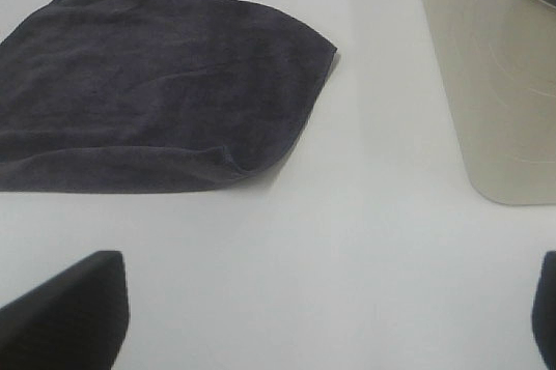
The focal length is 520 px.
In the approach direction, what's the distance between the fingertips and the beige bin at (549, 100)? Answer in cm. That'd be 19.9cm.
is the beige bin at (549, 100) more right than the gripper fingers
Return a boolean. True
